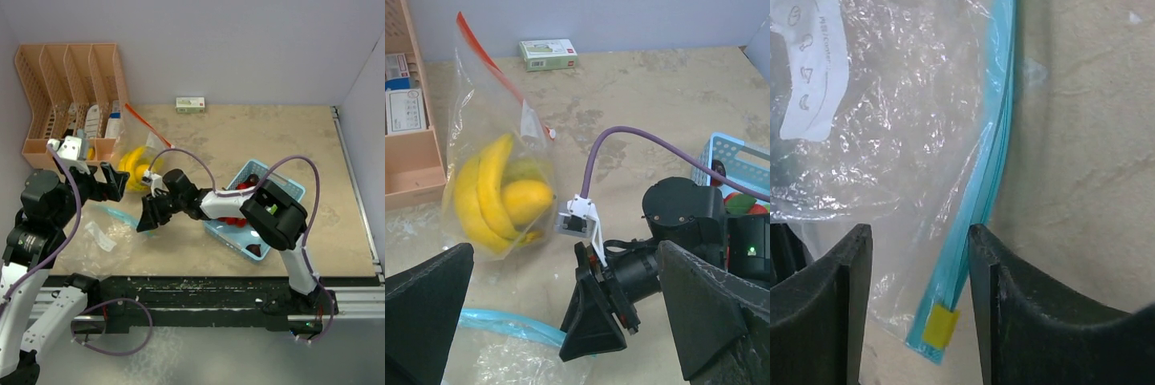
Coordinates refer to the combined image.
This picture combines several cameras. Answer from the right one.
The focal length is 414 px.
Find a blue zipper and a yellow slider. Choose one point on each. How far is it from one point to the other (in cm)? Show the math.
Blue zipper: pixel (1000, 139), depth: about 16.2 cm
Yellow slider: pixel (942, 326), depth: about 15.7 cm
Difference across the image: about 7.5 cm
Depth difference = 16.2 - 15.7 = 0.5 cm
Distance = sqrt(difference across the image^2 + depth difference^2) = sqrt(7.5^2 + 0.5^2) = 7.5 cm
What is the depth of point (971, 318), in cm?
18.7
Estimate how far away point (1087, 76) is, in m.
0.145
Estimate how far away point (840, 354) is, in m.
0.087
